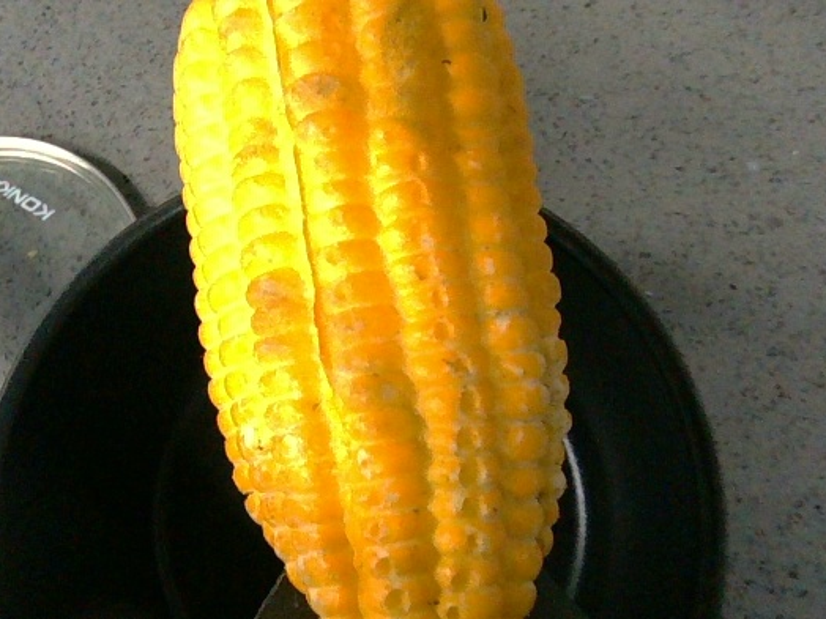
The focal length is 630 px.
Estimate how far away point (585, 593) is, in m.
0.190
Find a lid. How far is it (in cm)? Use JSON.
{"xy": [16, 211], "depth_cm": 26.6}
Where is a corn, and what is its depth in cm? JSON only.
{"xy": [377, 287], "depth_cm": 7.0}
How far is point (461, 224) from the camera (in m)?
0.071
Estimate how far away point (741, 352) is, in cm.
20.6
